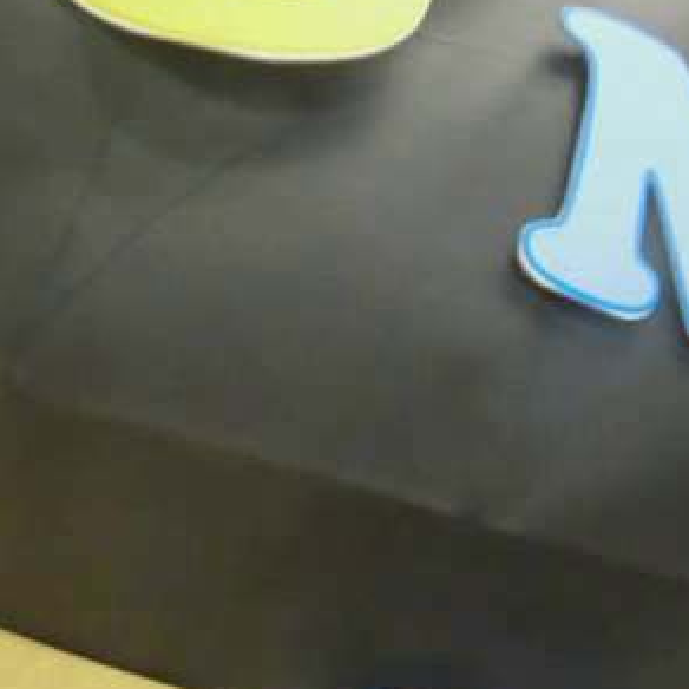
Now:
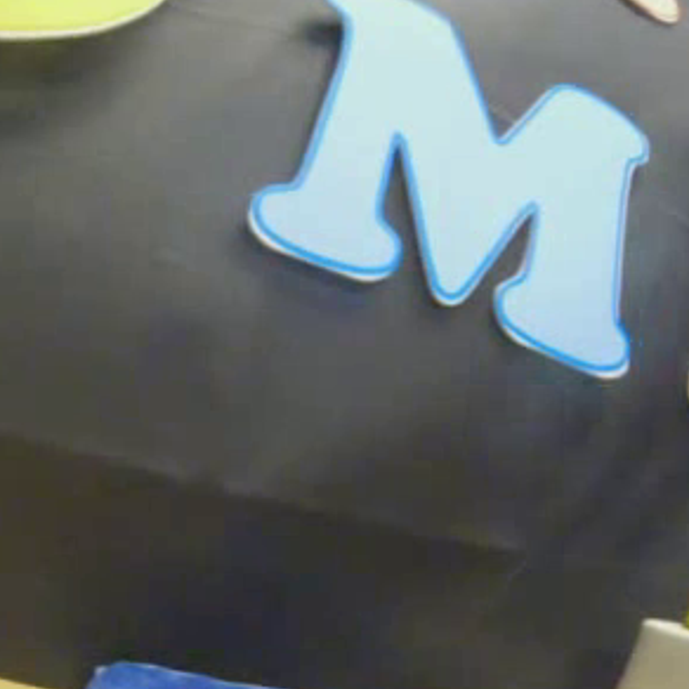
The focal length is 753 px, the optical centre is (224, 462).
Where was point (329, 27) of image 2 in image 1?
[571, 58]
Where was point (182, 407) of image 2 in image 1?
[454, 440]
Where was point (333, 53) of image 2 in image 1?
[580, 86]
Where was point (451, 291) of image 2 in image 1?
out of view
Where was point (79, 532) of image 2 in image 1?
[344, 562]
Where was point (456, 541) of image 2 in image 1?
out of view
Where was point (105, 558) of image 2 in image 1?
[368, 588]
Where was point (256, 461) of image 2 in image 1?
[520, 496]
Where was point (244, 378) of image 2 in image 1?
[513, 413]
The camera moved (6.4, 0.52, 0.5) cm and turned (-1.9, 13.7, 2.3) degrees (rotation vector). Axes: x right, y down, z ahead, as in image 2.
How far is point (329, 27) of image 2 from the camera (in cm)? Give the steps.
Match in image 1: (571, 58)
Lens distortion: too large to triangulate
Depth by eye ≈ 54.1 cm
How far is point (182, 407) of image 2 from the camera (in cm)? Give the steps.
Match in image 1: (454, 440)
Lens distortion: too large to triangulate
Depth by eye ≈ 52.8 cm
